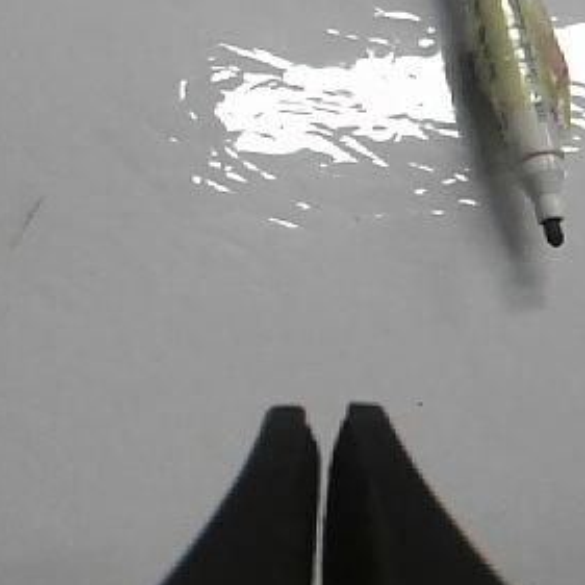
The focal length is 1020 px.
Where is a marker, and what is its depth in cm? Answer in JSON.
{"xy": [515, 46], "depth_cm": 29.7}
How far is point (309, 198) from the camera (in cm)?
27.7
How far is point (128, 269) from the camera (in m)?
0.265
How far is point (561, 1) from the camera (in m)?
0.309
